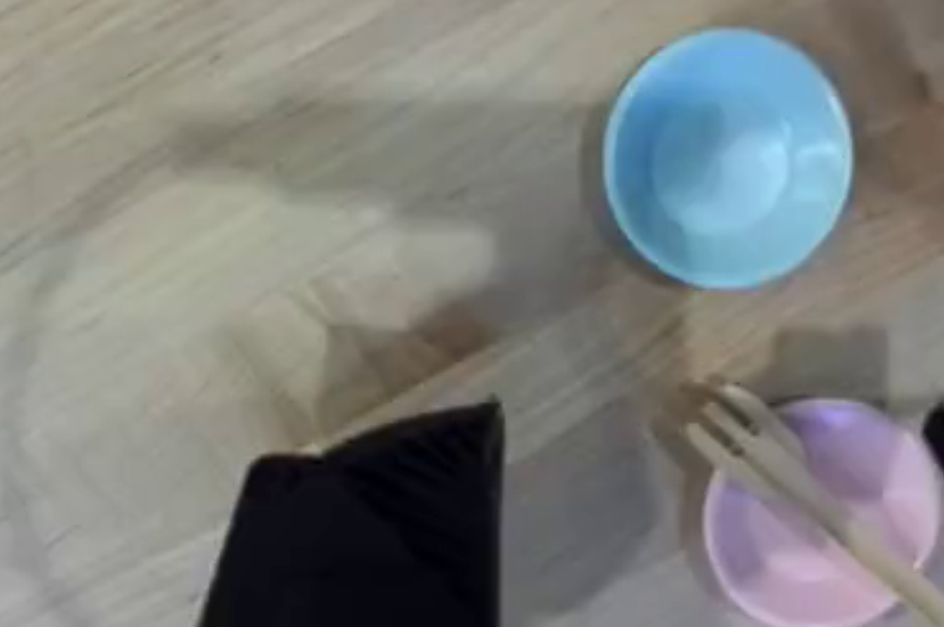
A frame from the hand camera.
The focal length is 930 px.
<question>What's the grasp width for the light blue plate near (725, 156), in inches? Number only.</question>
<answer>3.1</answer>
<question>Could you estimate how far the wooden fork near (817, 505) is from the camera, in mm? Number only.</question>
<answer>303</answer>
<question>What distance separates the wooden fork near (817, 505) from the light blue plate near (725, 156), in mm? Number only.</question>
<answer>117</answer>
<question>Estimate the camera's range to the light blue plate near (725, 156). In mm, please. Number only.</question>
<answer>297</answer>
